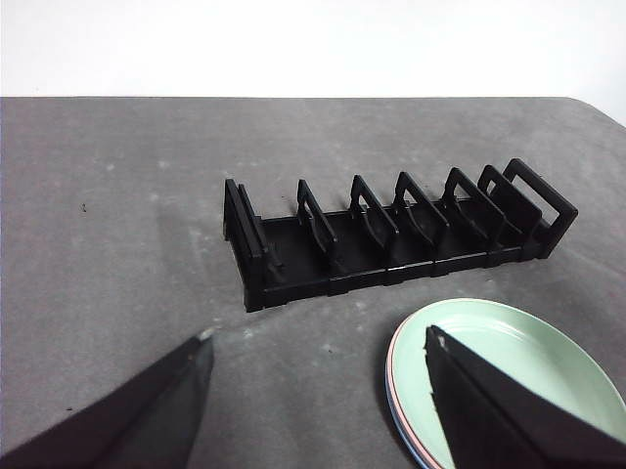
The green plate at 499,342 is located 38.7 centimeters from the end effector's fingertips.
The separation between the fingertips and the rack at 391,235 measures 34.5 centimeters.
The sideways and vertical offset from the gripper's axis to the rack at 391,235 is 7.3 centimeters right and 9.1 centimeters down.
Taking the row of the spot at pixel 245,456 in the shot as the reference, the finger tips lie above it.
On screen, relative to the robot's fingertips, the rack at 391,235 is higher.
